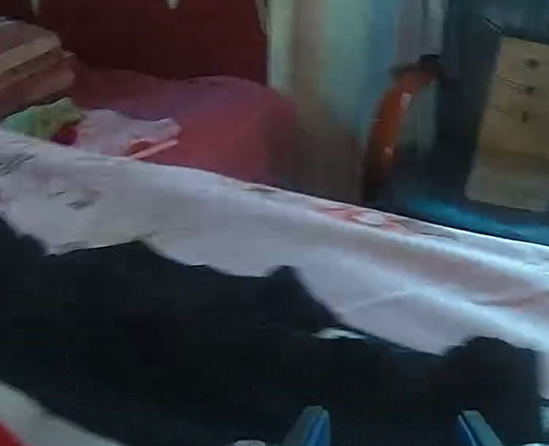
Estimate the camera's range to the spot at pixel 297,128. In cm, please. roughly 166 cm
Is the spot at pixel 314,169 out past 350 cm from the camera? no
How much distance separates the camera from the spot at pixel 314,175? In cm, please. roughly 171 cm
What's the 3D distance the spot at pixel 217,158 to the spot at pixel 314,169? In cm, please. roughly 41 cm
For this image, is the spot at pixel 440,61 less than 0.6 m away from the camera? no
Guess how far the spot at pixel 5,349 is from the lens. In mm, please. roughly 254 mm
